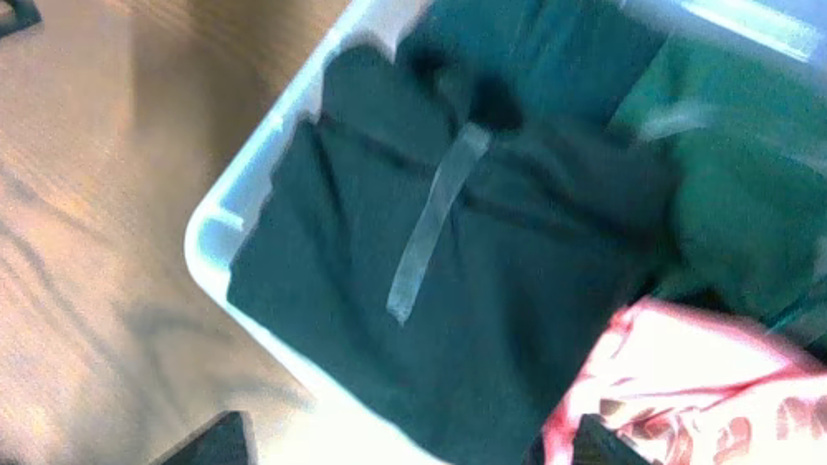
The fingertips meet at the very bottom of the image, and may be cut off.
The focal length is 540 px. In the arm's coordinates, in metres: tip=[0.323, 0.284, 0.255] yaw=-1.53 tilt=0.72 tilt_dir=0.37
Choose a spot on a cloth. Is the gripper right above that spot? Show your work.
Cloth: at (465, 371)
Going straight down, the gripper lands at: (497, 420)
Offset right in the image ≈ -0.012 m
Offset up in the image ≈ 0.019 m
Image right, in the arm's axes = (cos(yaw), sin(yaw)) = (cos(-1.53), sin(-1.53)) = (0.041, -0.999)
Image up, in the arm's axes = (-sin(yaw), cos(yaw)) = (0.999, 0.041)
Move = offset right · image right + offset up · image up = -0.012 · (0.041, -0.999) + 0.019 · (0.999, 0.041) = (0.018, 0.013) m
Goal = tip + move = (0.323, 0.284) + (0.018, 0.013) = (0.341, 0.297) m
Length of the move = √(0.018² + 0.013²) = 0.022 m
Lined up (within 0.02 m)? 0.022 ≥ 0.02, so no
